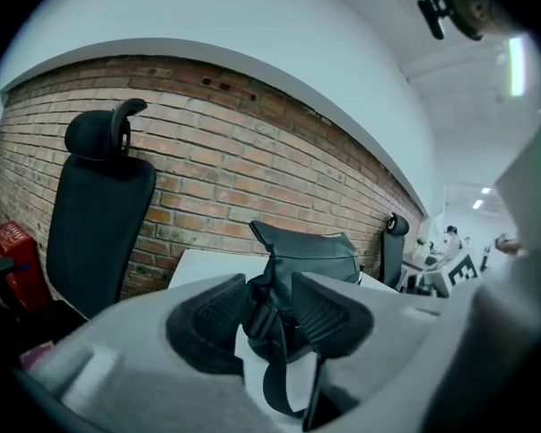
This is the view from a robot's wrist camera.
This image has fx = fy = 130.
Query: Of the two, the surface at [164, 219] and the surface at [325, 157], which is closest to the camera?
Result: surface at [164, 219]
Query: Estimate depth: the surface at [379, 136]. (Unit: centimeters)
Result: 52.8
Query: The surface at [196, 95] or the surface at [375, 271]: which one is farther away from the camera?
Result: surface at [375, 271]
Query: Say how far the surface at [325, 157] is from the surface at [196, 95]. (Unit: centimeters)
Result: 60.1
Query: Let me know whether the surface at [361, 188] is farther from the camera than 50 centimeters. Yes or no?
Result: Yes.
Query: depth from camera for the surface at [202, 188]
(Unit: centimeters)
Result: 42.9
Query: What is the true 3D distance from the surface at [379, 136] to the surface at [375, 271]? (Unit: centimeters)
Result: 116.1
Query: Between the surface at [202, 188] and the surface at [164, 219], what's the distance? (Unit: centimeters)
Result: 17.4
